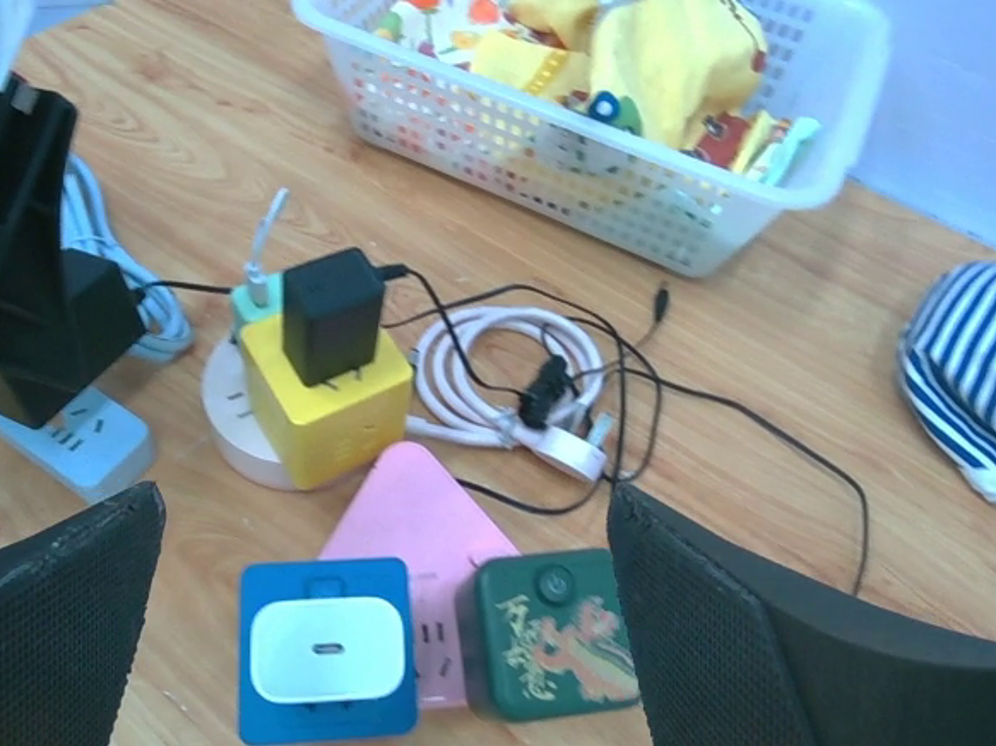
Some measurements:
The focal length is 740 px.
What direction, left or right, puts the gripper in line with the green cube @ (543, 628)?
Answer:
The answer is right.
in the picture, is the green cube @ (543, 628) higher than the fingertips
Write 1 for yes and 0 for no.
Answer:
0.
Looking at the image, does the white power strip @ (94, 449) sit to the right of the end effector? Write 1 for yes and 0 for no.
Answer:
0
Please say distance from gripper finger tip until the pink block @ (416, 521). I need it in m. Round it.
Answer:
The gap is 0.18 m.
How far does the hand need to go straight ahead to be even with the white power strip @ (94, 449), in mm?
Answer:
132 mm more.
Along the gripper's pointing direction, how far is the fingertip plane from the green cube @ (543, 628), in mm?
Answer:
I'd say 26 mm.
